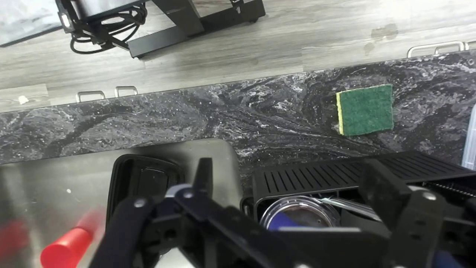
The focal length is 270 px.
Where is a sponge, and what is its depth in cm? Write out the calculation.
Position in the image: (364, 103)
Edges: (338, 114), (391, 106)
Apparent size = sqrt((391 - 338)**2 + (114 - 106)**2) = 54 px
True size ~ 8.0 cm
Distance = focal length * true size / apparent size = 270 * 8.0 / 54 = 40.0 cm
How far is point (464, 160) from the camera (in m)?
0.442
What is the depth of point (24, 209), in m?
0.626
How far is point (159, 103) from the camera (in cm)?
44.0
